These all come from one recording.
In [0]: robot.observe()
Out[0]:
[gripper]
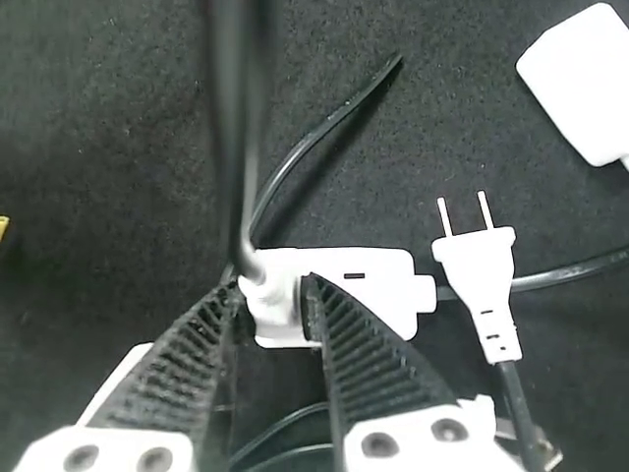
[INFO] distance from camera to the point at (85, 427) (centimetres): 7.6
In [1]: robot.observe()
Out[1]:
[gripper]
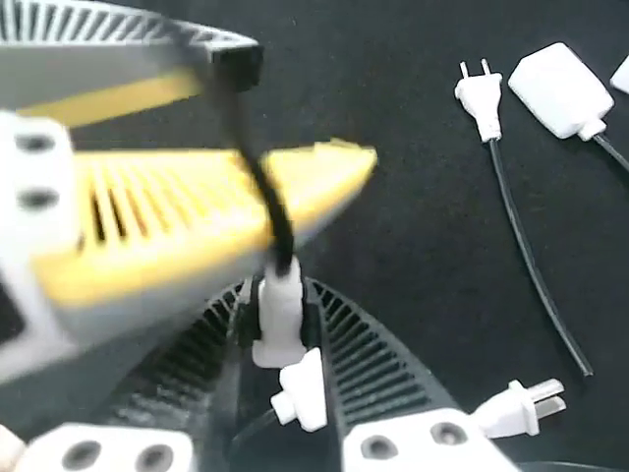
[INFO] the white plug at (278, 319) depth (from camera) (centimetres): 12.1
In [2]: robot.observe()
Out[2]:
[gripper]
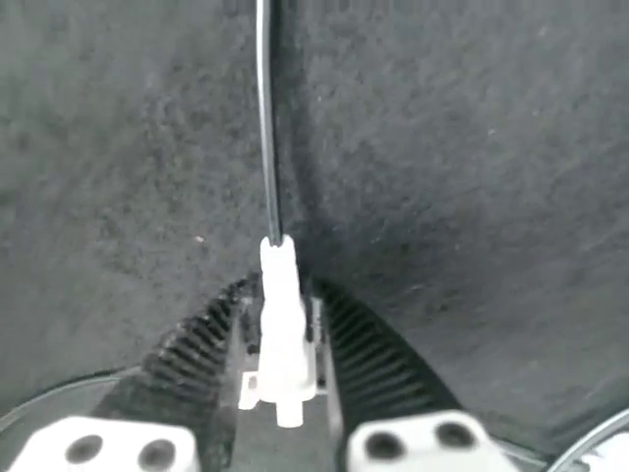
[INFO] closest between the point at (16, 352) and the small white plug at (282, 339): small white plug at (282, 339)
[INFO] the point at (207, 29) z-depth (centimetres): 8.3
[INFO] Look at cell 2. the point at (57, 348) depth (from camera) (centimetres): 14.4
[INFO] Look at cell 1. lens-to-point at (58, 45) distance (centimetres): 9.0
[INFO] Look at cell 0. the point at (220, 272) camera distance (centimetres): 14.0
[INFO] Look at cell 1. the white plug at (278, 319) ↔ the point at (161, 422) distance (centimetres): 4.6
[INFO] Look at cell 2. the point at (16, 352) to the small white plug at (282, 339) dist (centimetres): 10.0
